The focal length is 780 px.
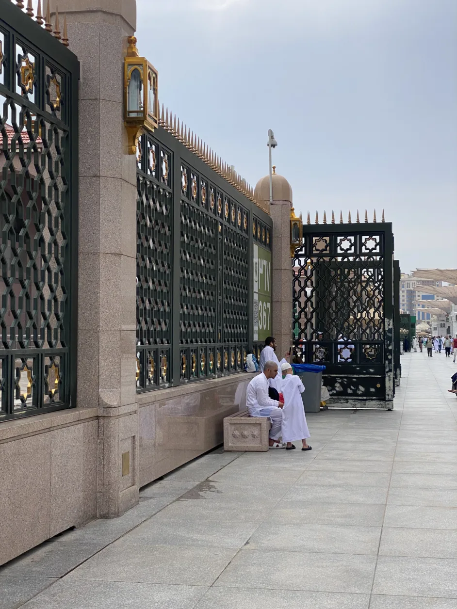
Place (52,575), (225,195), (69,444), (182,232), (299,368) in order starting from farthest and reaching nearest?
(299,368)
(225,195)
(182,232)
(69,444)
(52,575)

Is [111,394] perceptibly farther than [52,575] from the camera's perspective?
Yes

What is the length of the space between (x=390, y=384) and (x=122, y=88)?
38.1 feet

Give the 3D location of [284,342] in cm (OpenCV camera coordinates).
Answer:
(120, 81, 1677)

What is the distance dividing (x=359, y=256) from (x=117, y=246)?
11.2 metres

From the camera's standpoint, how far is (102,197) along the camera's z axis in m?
6.93

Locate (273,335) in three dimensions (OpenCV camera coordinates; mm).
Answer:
(981, 677, 16828)

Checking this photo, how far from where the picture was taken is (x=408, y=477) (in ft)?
28.8

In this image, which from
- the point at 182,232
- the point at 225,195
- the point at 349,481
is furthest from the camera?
the point at 225,195

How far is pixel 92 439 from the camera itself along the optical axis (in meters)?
6.69

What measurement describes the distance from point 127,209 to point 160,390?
8.09ft

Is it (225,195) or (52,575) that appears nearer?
(52,575)

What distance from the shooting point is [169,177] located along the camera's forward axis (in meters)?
9.51

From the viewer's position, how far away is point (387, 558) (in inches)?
215

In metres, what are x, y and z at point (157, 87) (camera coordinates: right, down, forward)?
(-0.69, -2.11, 7.55)

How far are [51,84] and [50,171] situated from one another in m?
0.74

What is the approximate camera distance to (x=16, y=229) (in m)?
6.10

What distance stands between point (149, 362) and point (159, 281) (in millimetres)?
986

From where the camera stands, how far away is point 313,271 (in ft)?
58.4

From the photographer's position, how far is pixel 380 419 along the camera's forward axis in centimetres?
1529

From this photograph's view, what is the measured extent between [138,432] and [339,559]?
108 inches

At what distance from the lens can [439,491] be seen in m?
7.95

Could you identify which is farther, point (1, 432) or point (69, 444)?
point (69, 444)
